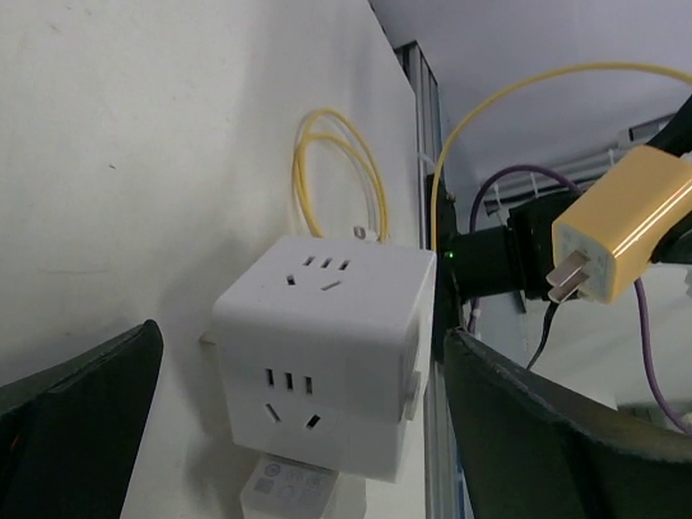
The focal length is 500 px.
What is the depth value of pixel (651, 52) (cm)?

About 61.0 cm from the camera.

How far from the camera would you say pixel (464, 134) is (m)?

Roughly 0.737 m.

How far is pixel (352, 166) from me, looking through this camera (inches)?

Depth: 13.9 in.

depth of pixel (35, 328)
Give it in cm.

12.8 cm, roughly.

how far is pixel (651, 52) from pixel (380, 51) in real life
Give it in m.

Looks like 0.357 m.

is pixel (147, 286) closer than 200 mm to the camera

Yes.

